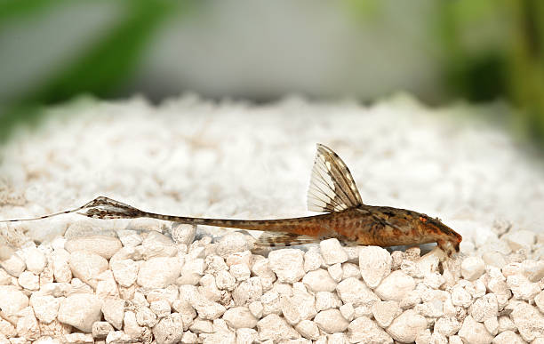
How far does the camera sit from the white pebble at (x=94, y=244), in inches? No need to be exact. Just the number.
11
